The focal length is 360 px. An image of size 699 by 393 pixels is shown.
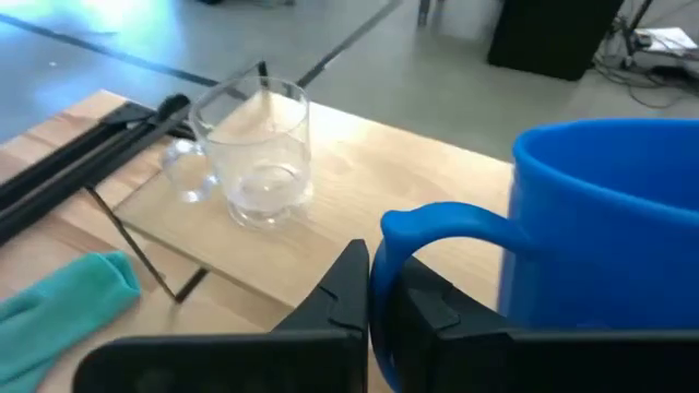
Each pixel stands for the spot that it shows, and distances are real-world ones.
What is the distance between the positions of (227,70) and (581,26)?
2.13m

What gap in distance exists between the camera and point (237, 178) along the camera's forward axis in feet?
0.75

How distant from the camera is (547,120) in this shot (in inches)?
76.26

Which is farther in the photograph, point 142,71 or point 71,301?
point 142,71

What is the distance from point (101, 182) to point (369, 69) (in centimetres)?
207.7

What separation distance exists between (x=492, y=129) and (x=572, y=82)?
0.77 m

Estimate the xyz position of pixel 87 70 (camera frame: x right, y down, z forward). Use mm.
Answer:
(-1740, -838, 2364)

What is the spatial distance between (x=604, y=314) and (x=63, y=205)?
22.57 inches

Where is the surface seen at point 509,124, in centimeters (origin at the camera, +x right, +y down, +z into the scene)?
(87.4, -38.0, 191.7)

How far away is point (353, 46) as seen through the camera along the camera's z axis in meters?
2.56

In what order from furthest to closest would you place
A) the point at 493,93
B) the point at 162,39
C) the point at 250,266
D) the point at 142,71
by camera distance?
the point at 162,39 → the point at 142,71 → the point at 493,93 → the point at 250,266

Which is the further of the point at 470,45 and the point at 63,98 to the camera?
the point at 470,45

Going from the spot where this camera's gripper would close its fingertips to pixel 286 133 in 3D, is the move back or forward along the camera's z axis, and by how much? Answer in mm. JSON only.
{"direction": "forward", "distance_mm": 99}

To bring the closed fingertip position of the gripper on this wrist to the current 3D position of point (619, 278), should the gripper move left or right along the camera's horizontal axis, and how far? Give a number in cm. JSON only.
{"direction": "right", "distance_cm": 4.9}

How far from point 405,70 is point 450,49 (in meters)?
0.44

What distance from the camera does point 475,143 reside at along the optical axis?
1814 mm

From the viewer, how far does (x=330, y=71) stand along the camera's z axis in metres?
2.33

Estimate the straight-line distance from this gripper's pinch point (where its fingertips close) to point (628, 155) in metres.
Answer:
0.08

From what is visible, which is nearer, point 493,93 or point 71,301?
point 71,301

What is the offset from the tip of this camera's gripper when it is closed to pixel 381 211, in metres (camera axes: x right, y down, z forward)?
(0.015, -0.007, 0.162)

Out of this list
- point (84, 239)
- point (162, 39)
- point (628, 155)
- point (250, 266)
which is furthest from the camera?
point (162, 39)

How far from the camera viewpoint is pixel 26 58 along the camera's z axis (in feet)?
8.05

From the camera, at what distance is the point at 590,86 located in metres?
2.15

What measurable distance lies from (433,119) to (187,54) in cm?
181.0

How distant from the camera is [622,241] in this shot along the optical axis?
0.07 metres

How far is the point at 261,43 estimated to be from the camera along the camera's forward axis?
263.5 centimetres

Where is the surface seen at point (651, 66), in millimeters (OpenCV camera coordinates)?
(1913, -814, 2220)
